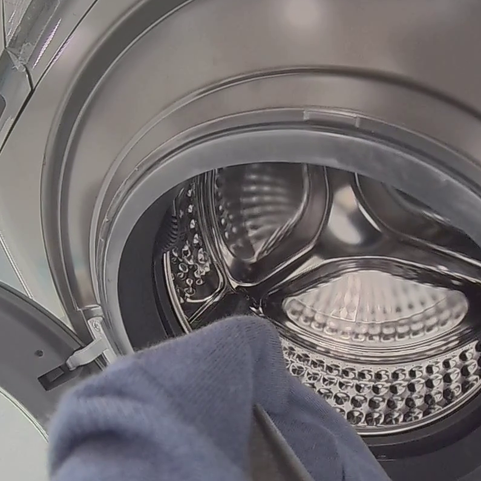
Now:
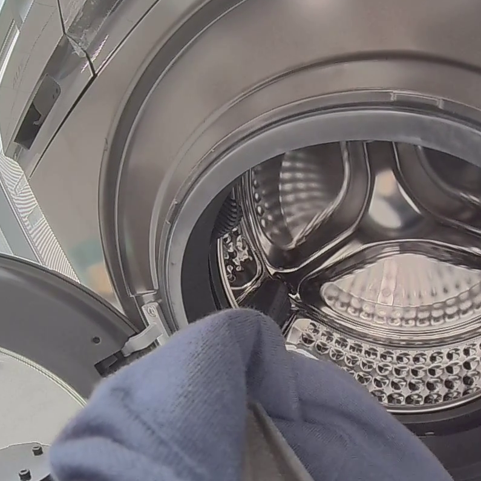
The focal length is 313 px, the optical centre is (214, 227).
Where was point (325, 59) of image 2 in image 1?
[240, 75]
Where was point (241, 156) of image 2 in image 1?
[165, 173]
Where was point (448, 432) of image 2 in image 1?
[404, 456]
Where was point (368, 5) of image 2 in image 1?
[283, 15]
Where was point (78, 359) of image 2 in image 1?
[22, 372]
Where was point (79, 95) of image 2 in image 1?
[21, 107]
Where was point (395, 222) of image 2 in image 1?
[355, 239]
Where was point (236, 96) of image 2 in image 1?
[158, 114]
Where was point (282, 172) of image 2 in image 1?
[247, 184]
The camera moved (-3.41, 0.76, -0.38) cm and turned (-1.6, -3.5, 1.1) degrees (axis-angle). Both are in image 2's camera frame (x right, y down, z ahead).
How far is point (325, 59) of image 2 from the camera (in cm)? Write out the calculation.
Match in image 1: (240, 75)
Lens distortion: too large to triangulate
Depth ~ 13.4 cm
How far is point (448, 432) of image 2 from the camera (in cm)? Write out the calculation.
Match in image 1: (404, 456)
Lens distortion: too large to triangulate
Depth ~ 21.3 cm
